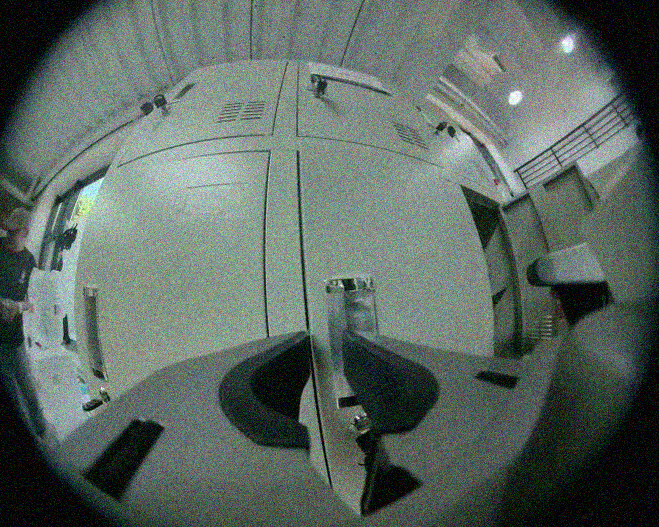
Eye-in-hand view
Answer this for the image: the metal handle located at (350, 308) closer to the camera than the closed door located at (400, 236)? Yes.
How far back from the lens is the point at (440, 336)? About 14.1 centimeters.
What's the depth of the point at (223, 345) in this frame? About 9.7 centimeters.
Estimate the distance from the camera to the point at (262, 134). About 15.2 centimeters.
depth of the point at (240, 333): About 10.3 centimeters.
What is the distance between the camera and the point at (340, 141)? About 17.5 centimeters.
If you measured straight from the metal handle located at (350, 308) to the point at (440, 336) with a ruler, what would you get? About 11.2 centimeters.
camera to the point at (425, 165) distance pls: About 20.9 centimeters.
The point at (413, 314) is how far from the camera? About 13.9 centimeters.
